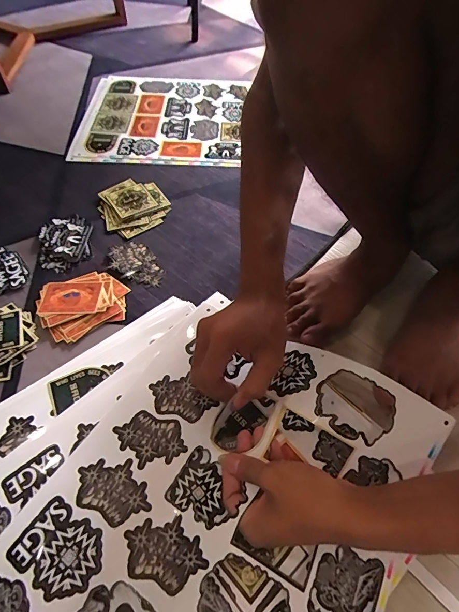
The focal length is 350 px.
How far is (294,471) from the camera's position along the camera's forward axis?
0.284 metres

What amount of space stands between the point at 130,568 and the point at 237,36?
3.845 feet

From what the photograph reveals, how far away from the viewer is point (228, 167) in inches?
25.80

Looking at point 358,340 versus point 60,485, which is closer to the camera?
point 60,485

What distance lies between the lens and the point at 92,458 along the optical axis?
35.3 cm

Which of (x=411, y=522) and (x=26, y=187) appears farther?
(x=26, y=187)

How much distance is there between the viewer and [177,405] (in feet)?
1.271

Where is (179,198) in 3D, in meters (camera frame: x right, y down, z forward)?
(-0.086, -0.184, 0.607)

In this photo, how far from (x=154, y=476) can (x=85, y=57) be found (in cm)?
104.1

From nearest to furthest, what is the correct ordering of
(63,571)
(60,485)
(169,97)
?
(63,571), (60,485), (169,97)

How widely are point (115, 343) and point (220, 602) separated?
0.928ft

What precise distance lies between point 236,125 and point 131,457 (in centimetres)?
66.6

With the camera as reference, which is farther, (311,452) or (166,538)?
(311,452)

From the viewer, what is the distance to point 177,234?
1.862ft

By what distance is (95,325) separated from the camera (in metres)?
0.466

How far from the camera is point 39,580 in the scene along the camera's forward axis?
0.942 feet

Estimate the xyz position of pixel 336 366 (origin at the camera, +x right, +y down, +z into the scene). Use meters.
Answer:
(0.111, 0.062, 0.362)

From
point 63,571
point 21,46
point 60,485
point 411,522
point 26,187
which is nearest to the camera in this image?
point 411,522

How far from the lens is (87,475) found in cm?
34.2

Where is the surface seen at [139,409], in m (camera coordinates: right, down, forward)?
(-0.098, 0.114, 0.383)

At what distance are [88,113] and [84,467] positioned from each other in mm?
698

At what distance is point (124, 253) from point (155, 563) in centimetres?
39.3

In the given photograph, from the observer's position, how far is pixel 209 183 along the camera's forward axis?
0.632 m
